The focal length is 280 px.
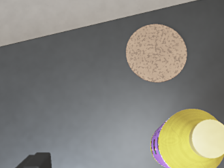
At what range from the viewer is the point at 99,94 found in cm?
43.5

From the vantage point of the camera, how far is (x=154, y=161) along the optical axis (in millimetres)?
405

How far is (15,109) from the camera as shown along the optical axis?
437mm

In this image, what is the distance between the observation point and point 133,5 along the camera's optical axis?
1.371m

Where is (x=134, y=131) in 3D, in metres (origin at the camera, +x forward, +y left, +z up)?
(0.417, -0.034, -0.072)

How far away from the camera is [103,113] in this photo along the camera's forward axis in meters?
0.427

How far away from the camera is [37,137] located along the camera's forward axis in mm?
425

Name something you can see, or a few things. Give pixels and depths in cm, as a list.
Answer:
- bottle (200, 139): 21.0 cm
- coaster (156, 53): 44.1 cm

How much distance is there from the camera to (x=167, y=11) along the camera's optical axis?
1.515ft

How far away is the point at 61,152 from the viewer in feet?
1.370
